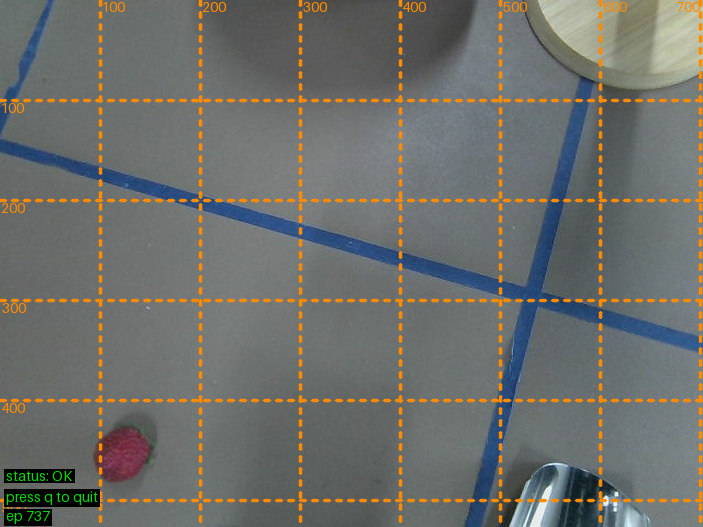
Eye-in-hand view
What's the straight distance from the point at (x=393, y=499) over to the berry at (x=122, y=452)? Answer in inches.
The distance of the point at (x=393, y=499) from the berry at (x=122, y=452) is about 6.5 inches.
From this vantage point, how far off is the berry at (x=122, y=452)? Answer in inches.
Along the camera's viewing axis, the berry at (x=122, y=452) is 12.0 inches out.
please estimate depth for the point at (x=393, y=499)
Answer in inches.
Along the camera's viewing axis, the point at (x=393, y=499) is 12.3 inches out.
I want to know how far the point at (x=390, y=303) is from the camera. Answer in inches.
The point at (x=390, y=303) lies at roughly 13.1 inches from the camera.
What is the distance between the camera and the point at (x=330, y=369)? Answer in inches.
The point at (x=330, y=369) sits 12.9 inches from the camera.
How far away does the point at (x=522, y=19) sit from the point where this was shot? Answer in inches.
The range from the camera to the point at (x=522, y=19) is 14.3 inches.
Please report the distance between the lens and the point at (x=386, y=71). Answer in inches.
The depth of the point at (x=386, y=71) is 14.2 inches.
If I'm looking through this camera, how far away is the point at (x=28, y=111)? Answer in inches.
The depth of the point at (x=28, y=111) is 14.6 inches.
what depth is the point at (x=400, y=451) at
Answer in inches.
Looking through the camera, the point at (x=400, y=451) is about 12.4 inches away.
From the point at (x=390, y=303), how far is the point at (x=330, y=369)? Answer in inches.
The 3D distance between the point at (x=390, y=303) and the point at (x=330, y=369) comes to 2.3 inches.
